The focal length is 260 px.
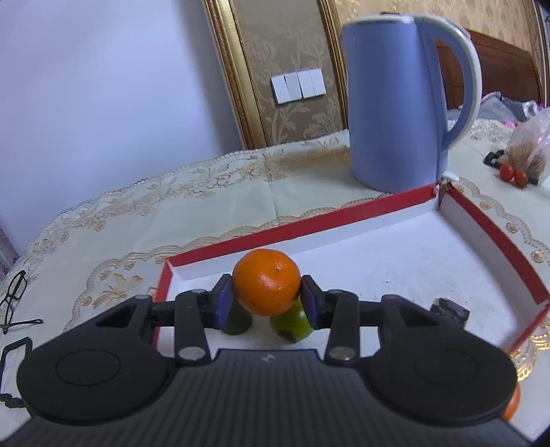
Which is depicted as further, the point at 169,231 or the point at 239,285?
the point at 169,231

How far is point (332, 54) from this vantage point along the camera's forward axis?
698mm

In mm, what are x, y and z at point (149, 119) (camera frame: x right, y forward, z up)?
(-398, 754, 329)

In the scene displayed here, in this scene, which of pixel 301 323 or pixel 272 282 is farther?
pixel 301 323

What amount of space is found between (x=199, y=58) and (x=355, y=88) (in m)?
0.64

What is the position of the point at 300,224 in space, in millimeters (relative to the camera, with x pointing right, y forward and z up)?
(33, 248, -6)

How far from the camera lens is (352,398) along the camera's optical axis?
0.04 meters

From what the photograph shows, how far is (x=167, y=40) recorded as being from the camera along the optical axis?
2.094ft

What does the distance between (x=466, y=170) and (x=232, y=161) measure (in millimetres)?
455

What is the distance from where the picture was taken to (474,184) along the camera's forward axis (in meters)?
0.28

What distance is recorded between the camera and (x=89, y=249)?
373 mm

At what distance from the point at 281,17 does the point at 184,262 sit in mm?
767

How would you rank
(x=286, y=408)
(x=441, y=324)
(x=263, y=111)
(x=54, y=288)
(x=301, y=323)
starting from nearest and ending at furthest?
(x=286, y=408) < (x=441, y=324) < (x=301, y=323) < (x=54, y=288) < (x=263, y=111)

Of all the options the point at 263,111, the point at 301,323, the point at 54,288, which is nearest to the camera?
the point at 301,323

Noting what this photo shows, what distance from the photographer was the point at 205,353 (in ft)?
0.20

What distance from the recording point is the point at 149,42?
2.050ft

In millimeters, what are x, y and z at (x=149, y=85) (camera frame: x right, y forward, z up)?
(-388, 699, 436)

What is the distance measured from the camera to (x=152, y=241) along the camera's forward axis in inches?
13.63

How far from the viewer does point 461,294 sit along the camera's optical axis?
164 mm

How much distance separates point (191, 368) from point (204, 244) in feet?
0.87

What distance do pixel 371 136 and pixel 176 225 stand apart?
299mm

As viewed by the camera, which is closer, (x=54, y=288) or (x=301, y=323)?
(x=301, y=323)

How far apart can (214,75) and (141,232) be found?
61.2cm
